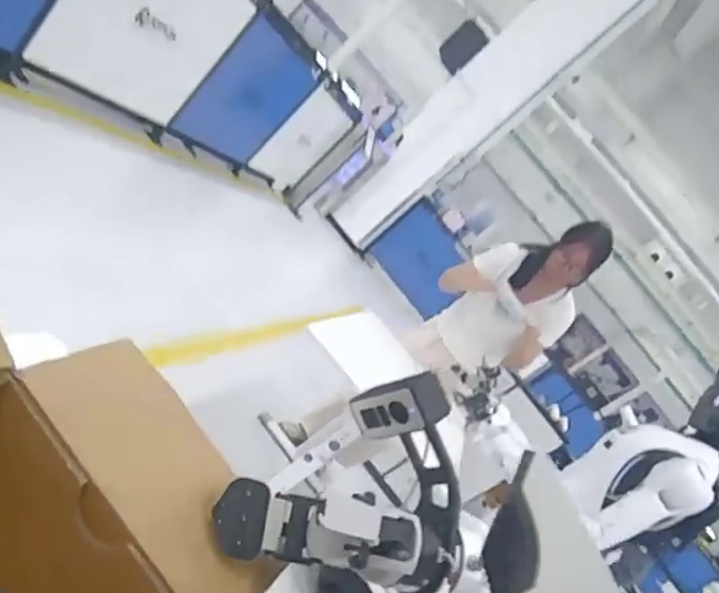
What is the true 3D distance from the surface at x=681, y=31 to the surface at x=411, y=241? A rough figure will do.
415 centimeters
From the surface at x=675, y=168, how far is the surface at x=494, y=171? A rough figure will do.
213 centimeters
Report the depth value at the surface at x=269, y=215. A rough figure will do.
531 centimeters
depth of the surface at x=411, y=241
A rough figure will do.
800 centimeters
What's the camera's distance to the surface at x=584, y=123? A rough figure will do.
884 centimeters
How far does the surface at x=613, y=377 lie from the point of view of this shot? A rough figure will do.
821 centimeters
